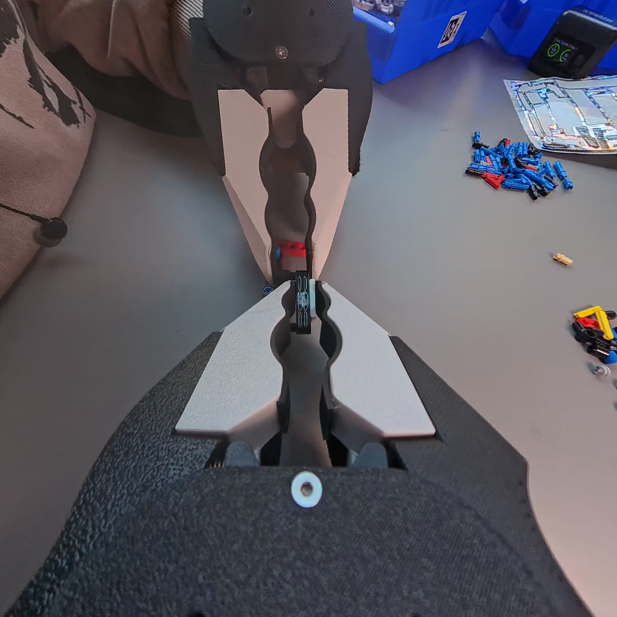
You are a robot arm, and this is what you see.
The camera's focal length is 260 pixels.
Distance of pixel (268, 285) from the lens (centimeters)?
16.8 cm

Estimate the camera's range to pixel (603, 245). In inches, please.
9.1 in

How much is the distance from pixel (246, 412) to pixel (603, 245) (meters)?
0.336 m

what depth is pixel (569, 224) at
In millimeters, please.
240 mm

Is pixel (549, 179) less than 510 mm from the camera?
Yes

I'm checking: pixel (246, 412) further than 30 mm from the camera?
Yes

